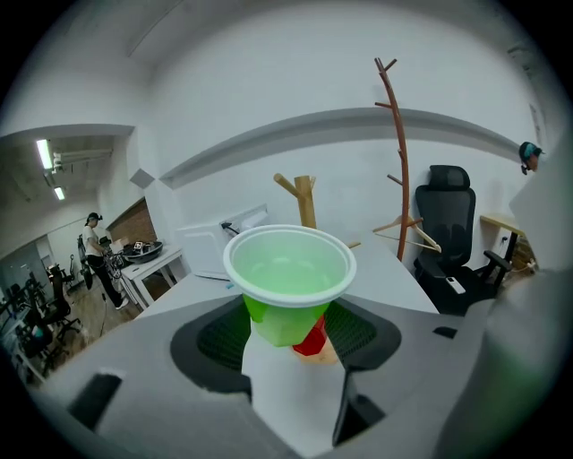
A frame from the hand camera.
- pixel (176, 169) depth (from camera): 1031 millimeters
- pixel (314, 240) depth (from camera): 105 millimeters
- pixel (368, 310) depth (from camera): 70 millimeters
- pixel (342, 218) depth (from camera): 892 millimeters
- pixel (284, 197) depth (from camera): 954 millimeters
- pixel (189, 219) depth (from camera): 1290 millimeters
